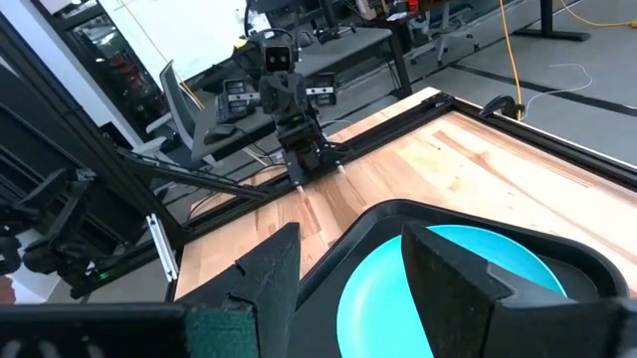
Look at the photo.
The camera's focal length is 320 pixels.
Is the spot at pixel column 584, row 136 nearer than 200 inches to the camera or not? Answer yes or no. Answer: Yes
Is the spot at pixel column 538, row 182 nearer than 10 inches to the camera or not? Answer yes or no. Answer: No
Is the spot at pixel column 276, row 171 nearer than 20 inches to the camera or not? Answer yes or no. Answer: No
